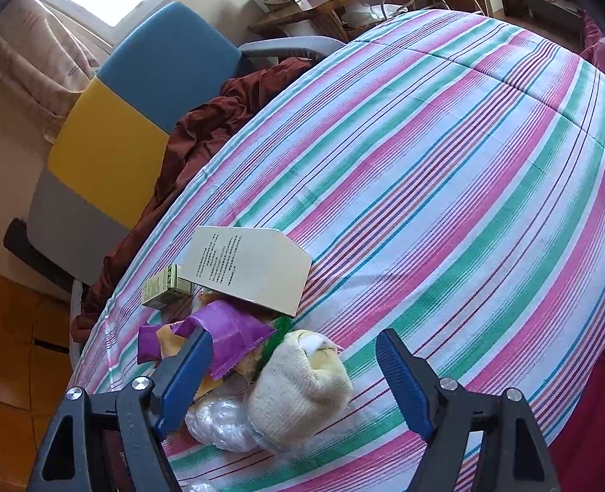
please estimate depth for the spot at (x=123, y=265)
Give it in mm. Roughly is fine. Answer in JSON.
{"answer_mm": 394}

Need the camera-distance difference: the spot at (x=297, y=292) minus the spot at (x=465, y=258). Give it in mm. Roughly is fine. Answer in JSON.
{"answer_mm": 47}

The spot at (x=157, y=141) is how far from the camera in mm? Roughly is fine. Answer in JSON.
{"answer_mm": 710}

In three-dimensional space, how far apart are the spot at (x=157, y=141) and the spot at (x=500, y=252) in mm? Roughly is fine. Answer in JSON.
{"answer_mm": 922}

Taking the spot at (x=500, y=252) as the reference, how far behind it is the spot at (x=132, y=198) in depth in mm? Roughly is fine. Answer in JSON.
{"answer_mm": 639}

